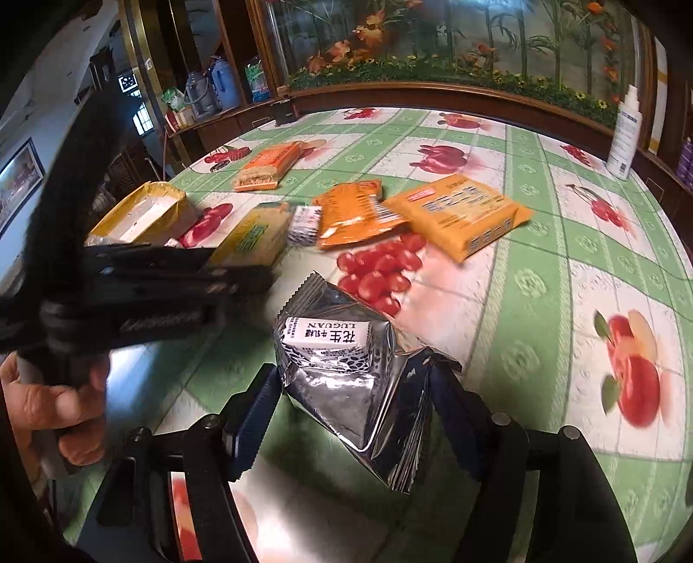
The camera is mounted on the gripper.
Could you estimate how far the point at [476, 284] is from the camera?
Approximately 15.2 centimeters.
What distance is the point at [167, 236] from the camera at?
Approximately 23.0 centimeters.
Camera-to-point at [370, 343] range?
Approximately 10.0 centimeters.
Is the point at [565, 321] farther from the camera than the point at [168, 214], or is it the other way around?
The point at [168, 214].
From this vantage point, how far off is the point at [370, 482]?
Approximately 9.6 centimeters.
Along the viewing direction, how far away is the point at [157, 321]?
Approximately 8.2 centimeters.
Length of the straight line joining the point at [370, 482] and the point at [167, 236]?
Approximately 28.6 centimeters.
